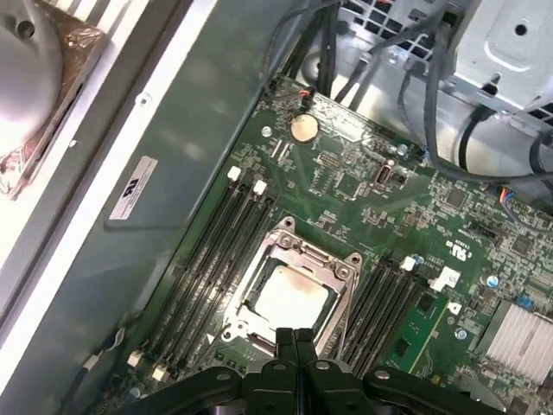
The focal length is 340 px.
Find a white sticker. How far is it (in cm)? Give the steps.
Position in the image: (134, 188)
Edges: (117, 220), (150, 157)
Size in pixels = sqrt((150 - 117)**2 + (220 - 157)**2) = 71 px
Actual size ~ 3.0 cm
Distance = focal length * actual size / size in pixels = 340 * 3.0 / 71 = 14.4 cm
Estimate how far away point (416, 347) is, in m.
0.219
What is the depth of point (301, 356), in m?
0.123
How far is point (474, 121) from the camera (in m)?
0.256
